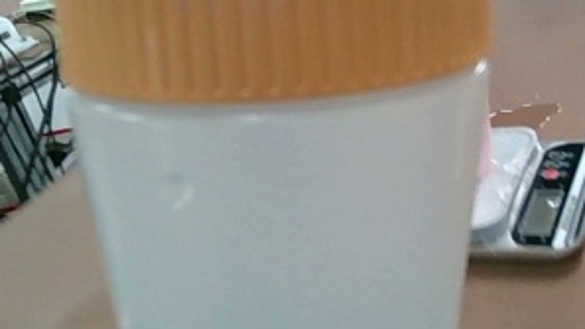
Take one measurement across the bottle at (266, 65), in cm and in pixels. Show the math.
True size ≈ 4.6 cm
Edge pixels: (64, 65), (485, 65)
Size in the image = 485 - 64 = 421 px
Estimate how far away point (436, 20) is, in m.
0.079
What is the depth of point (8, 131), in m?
1.504
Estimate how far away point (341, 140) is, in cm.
7.7
